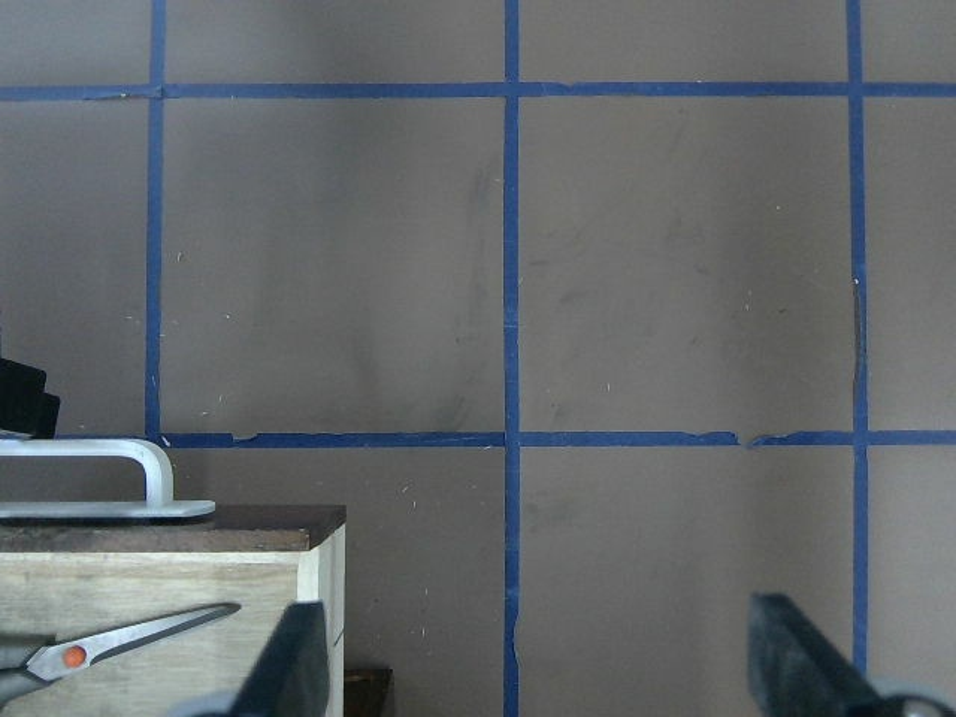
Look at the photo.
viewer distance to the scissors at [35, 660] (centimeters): 28.1
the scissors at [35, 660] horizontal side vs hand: left
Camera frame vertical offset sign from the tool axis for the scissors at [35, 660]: down
